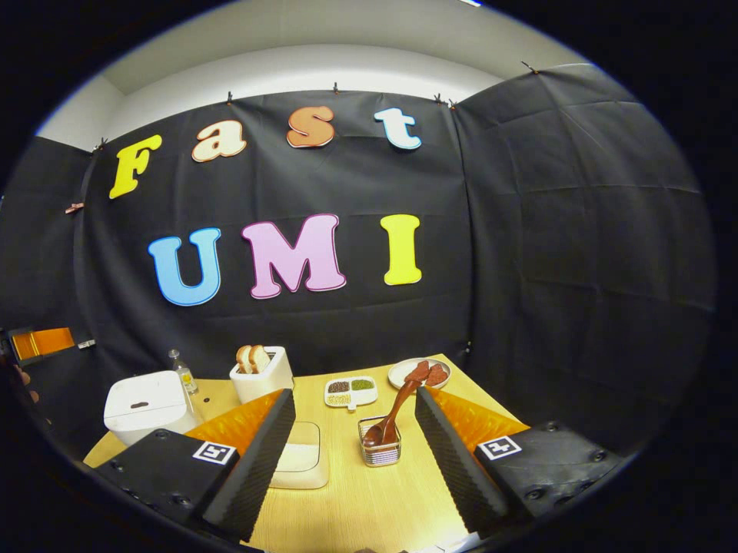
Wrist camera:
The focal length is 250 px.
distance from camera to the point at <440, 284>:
104.1 cm
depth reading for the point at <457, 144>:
113.8 cm
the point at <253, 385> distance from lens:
53.1 cm
